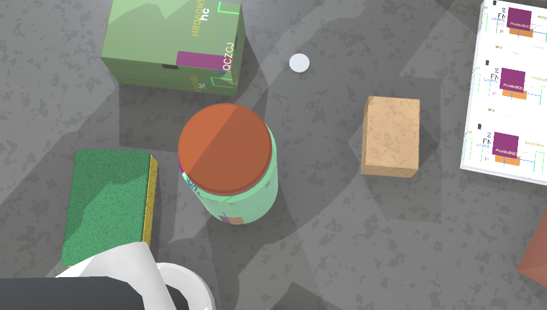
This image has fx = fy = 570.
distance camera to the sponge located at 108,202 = 53.8cm
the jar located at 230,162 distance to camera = 43.5cm
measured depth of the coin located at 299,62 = 61.1cm
